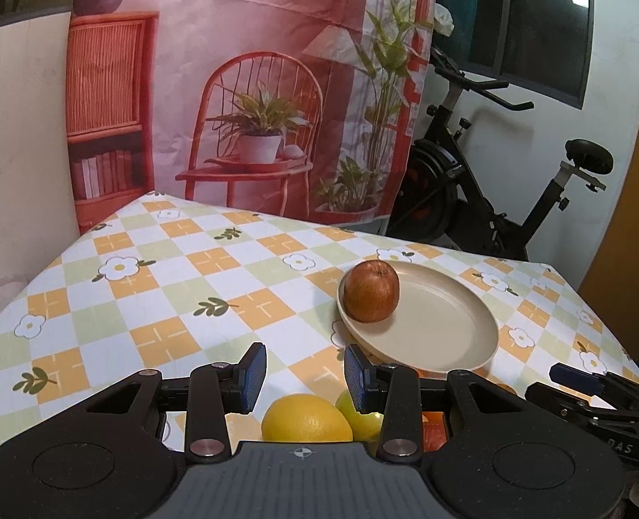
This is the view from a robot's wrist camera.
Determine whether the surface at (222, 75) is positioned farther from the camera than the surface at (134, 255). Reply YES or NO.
YES.
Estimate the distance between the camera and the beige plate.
About 360mm.
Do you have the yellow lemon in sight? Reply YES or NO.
YES.
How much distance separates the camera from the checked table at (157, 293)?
About 332mm.
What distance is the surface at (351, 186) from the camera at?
About 1227mm.
